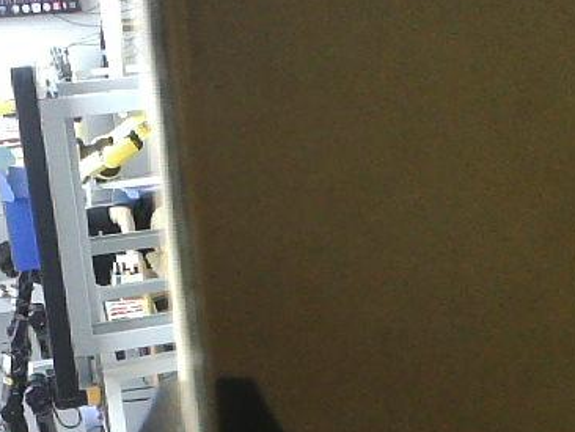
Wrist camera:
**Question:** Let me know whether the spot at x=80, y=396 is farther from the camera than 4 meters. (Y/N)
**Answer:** N

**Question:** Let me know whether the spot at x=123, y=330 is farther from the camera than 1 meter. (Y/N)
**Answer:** Y

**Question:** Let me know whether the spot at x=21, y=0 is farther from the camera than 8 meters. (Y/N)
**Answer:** N

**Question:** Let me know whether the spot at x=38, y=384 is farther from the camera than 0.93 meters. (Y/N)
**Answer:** Y

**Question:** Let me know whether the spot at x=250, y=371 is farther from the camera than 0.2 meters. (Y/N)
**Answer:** N

